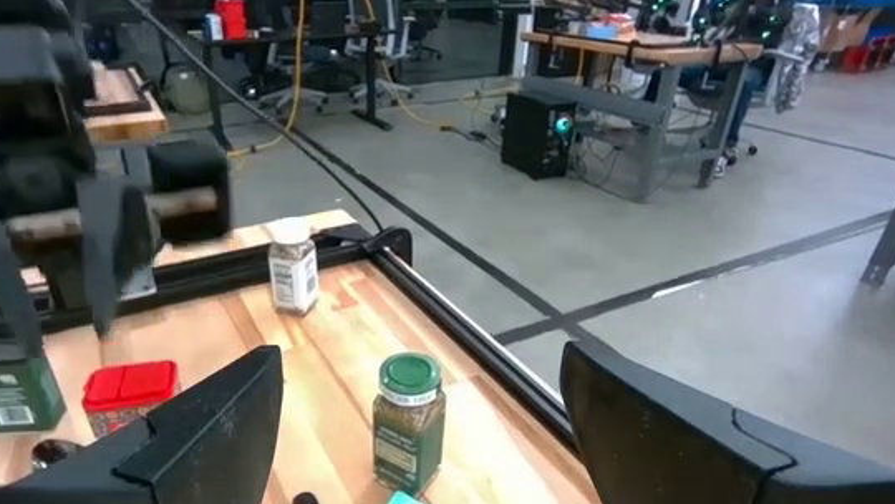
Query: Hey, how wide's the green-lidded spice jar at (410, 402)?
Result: 5.1 cm
